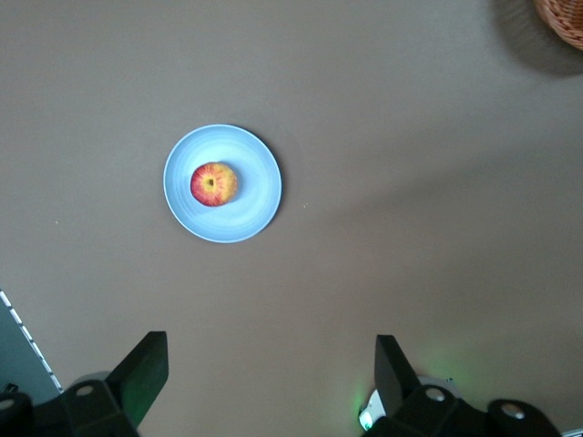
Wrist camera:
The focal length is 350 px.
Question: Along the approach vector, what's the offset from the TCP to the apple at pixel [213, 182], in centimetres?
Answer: ~40.2 centimetres.

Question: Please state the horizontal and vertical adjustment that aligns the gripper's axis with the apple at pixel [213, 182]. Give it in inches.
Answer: Left 4.6 inches, then up 3.6 inches.

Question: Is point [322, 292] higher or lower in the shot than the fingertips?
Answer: Higher.

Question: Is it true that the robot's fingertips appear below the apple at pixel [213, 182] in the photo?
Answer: Yes.

